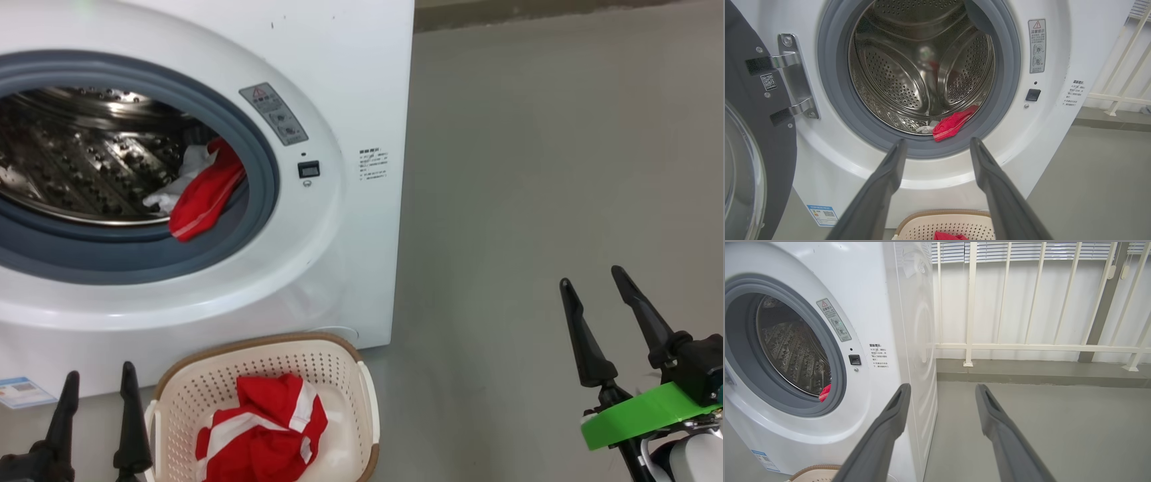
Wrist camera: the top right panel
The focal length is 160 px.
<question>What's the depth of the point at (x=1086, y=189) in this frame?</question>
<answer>29.2 in</answer>
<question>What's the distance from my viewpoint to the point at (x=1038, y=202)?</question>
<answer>25.9 in</answer>
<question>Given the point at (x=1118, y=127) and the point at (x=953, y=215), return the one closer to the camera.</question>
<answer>The point at (x=953, y=215)</answer>
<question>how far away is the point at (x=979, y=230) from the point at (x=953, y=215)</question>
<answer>4.0 in</answer>
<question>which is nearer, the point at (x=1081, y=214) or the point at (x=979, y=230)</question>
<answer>The point at (x=979, y=230)</answer>
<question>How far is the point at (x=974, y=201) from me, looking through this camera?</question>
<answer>17.2 in</answer>
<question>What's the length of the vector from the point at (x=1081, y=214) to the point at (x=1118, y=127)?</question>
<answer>48.4 in</answer>
